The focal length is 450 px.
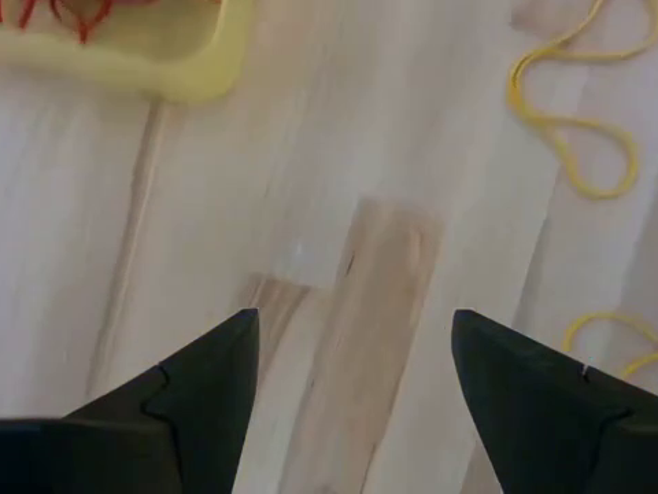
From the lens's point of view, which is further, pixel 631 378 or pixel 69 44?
pixel 631 378

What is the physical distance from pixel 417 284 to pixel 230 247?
3.54 inches

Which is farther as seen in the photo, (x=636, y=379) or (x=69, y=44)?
(x=636, y=379)

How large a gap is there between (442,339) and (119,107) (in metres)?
0.19

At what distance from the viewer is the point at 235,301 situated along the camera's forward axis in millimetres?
209

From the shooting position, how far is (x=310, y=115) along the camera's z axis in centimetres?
20.6

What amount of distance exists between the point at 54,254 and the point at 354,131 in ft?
0.50

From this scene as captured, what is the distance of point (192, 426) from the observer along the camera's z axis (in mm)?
63

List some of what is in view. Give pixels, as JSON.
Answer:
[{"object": "yellow band", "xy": [517, 95]}]

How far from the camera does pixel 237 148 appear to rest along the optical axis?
0.673 ft

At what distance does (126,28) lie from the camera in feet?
0.65

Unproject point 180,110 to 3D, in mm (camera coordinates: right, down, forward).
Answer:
(-69, -63, 203)

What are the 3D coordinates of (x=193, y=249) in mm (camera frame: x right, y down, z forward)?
(-63, 1, 206)

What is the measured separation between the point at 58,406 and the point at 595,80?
0.30m

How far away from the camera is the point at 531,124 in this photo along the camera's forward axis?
211 millimetres

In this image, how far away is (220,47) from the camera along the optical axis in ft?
0.66

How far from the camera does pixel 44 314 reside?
8.05 inches
